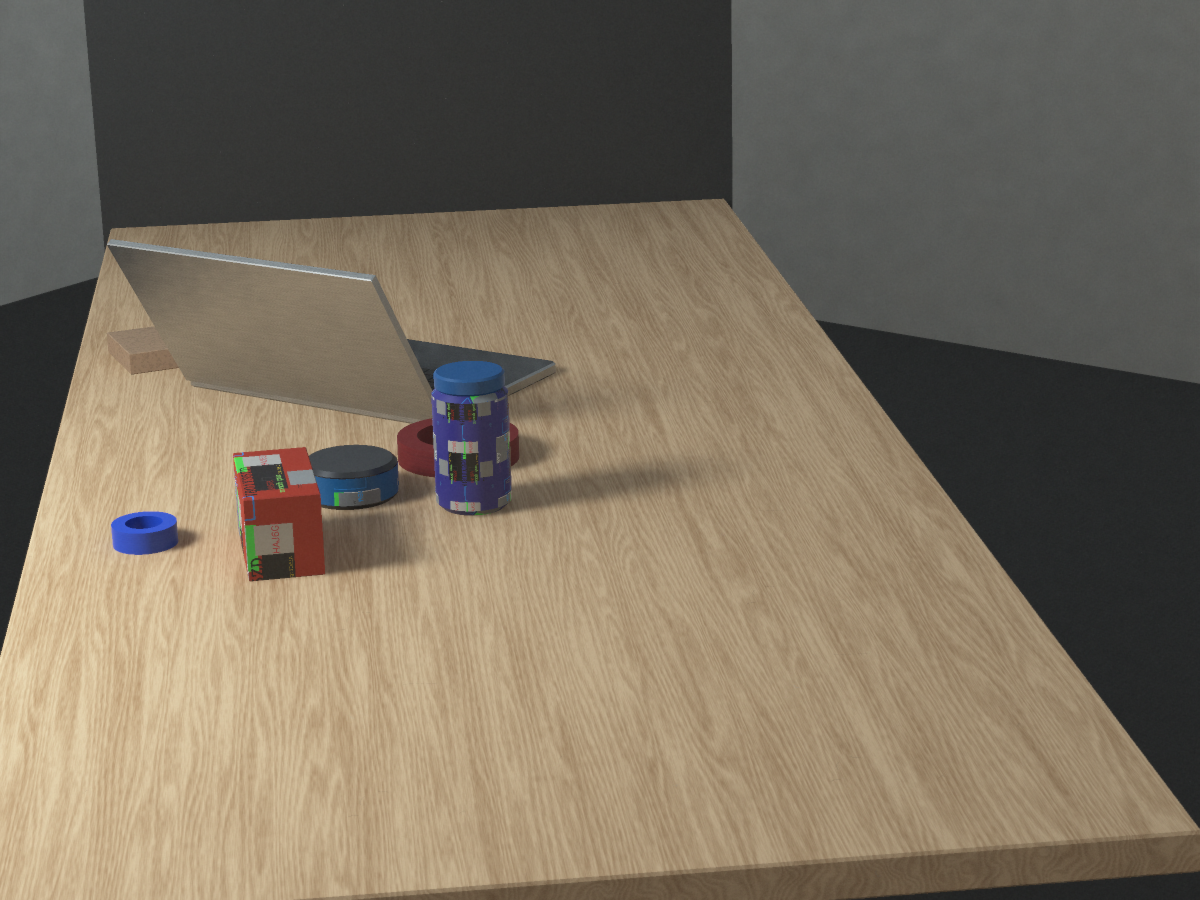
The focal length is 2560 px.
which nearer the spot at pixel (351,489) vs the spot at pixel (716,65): The spot at pixel (351,489).
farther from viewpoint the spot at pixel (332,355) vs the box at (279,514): The spot at pixel (332,355).
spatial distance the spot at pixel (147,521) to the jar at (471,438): 29 cm.
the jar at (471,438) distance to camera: 220 cm.
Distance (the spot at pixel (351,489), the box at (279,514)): 17 cm.
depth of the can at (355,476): 224 cm.
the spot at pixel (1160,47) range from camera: 538 cm.
